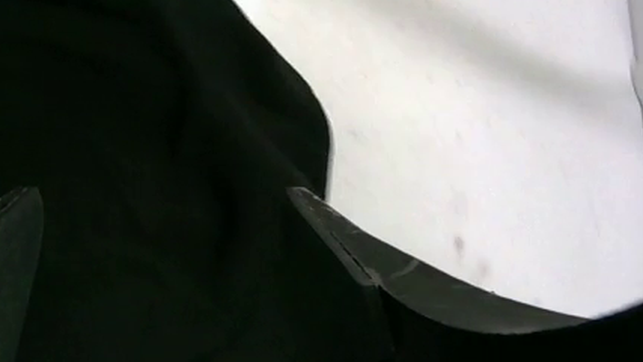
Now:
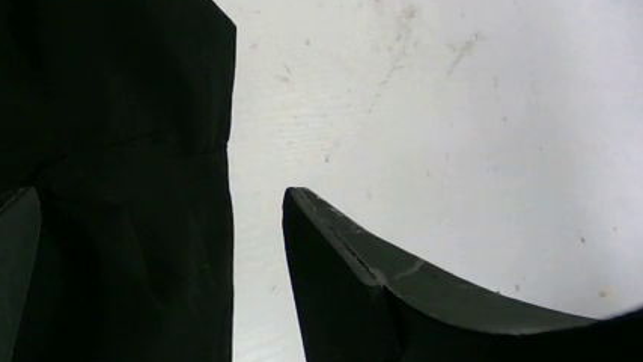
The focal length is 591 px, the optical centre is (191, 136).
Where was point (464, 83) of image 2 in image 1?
hidden
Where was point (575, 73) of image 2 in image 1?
hidden
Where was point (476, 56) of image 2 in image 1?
hidden
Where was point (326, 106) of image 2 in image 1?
hidden
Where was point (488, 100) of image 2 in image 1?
out of view
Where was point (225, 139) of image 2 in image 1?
hidden
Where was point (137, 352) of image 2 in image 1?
out of view
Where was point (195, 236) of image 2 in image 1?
out of view
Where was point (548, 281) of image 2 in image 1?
out of view
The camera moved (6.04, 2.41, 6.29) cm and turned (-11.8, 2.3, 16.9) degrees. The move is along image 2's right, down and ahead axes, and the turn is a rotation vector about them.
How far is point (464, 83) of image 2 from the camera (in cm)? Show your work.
In image 1: hidden, so can't triangulate
Estimated depth ≈ 38.2 cm
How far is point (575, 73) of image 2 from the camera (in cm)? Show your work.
In image 1: hidden, so can't triangulate
Estimated depth ≈ 45.6 cm
